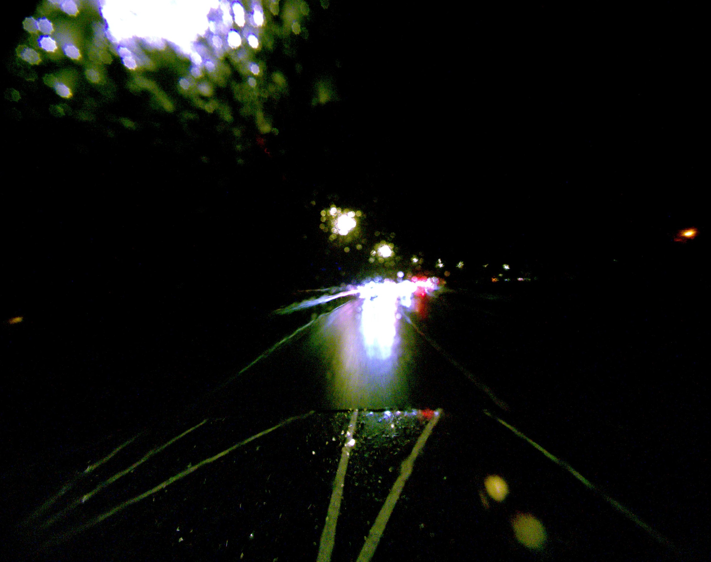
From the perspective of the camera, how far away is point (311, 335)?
8.06m

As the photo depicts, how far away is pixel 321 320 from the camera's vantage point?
11.1 m

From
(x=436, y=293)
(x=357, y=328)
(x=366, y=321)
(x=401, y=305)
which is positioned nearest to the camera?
(x=357, y=328)

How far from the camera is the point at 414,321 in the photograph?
10.1 metres

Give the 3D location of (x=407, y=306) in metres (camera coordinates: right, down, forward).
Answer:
(3.24, 1.45, 15.98)

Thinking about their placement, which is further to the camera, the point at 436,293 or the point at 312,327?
the point at 436,293

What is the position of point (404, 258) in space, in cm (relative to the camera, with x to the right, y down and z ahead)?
(43, -23, 227)

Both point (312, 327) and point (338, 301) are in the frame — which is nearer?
point (312, 327)

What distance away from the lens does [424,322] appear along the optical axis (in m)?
9.93

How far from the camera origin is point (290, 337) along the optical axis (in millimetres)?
7721

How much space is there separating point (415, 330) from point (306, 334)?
3666mm

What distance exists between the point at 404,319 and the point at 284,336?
207 inches

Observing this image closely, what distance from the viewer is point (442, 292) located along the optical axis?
2432cm

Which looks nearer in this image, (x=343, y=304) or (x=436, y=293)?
(x=343, y=304)

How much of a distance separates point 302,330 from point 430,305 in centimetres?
966

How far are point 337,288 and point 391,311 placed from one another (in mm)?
18160

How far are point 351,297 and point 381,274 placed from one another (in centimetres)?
367

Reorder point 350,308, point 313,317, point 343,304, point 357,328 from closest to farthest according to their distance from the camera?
1. point 357,328
2. point 313,317
3. point 350,308
4. point 343,304

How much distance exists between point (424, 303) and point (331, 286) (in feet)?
47.4

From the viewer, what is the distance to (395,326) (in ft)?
29.7

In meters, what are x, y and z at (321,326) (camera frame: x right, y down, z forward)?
(-1.39, 1.66, 9.74)

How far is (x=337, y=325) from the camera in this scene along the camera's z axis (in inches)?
388

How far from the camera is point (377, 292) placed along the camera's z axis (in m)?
24.3
